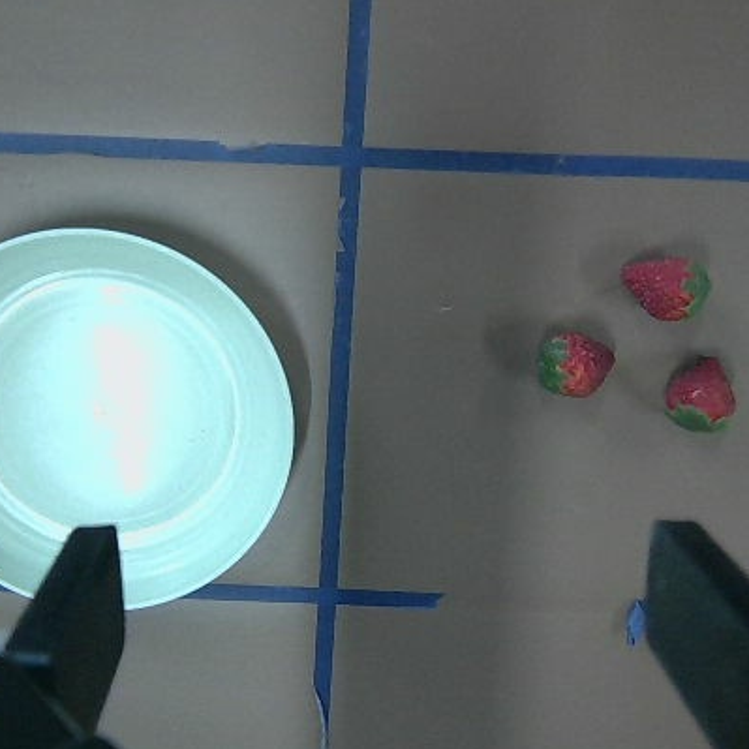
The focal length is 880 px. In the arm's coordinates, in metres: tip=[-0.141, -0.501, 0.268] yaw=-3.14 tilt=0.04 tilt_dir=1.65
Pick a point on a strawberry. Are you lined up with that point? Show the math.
Strawberry: pixel (669, 288)
Going straight down, the gripper lands at: (352, 272)
Offset right in the picture ≈ 0.145 m
Offset up in the picture ≈ -0.004 m
Picture right, in the arm's axes = (cos(yaw), sin(yaw)) = (cos(-3.14), sin(-3.14)) = (-1.000, -0.002)
Picture up, in the arm's axes = (-sin(yaw), cos(yaw)) = (0.002, -1.000)
Move = offset right · picture right + offset up · picture up = 0.145 · (-1.000, -0.002) + (-0.004) · (0.002, -1.000) = (-0.145, 0.004) m
Target = tip + move = (-0.141, -0.501) + (-0.145, 0.004) = (-0.286, -0.497) m
Distance to move = √((-0.145)² + 0.004²) = 0.145 m
Lined up (within 0.02 m)? 0.145 ≥ 0.02, so no
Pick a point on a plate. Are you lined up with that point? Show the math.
Plate: pixel (85, 382)
Going straight down, the gripper lands at: (352, 272)
Offset right in the picture ≈ -0.135 m
Offset up in the picture ≈ -0.054 m
Picture right, in the arm's axes = (cos(yaw), sin(yaw)) = (cos(-3.14), sin(-3.14)) = (-1.000, -0.002)
Picture up, in the arm's axes = (-sin(yaw), cos(yaw)) = (0.002, -1.000)
Move = offset right · picture right + offset up · picture up = -0.135 · (-1.000, -0.002) + (-0.054) · (0.002, -1.000) = (0.135, 0.054) m
Target = tip + move = (-0.141, -0.501) + (0.135, 0.054) = (-0.006, -0.447) m
Distance to move = √(0.135² + 0.054²) = 0.145 m
Lined up (within 0.02 m)? 0.145 ≥ 0.02, so no
